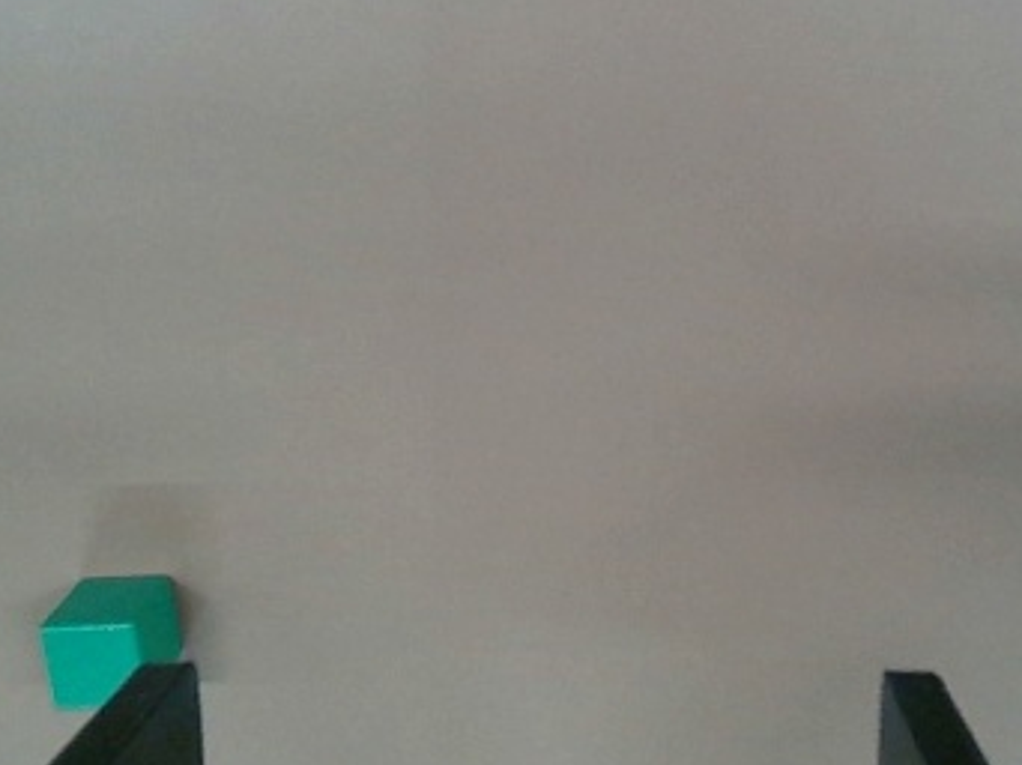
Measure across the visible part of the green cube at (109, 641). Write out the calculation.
Actual span ≈ 6.7 cm
Opposite edges: (43, 645), (180, 638)
Apparent span = sqrt((180 - 43)^2 + (645 - 638)^2) = 137 px
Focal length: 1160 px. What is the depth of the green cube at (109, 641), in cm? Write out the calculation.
Depth = focal length * actual span / apparent span = 1160 * 6.7 / 137 = 56.7 cm
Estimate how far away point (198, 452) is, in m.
0.603
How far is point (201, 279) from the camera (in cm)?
58.0
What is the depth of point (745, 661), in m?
0.639
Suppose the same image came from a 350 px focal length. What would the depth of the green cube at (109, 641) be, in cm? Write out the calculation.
Depth = focal length * actual span / apparent span = 350 * 6.7 / 137 = 17.1 cm
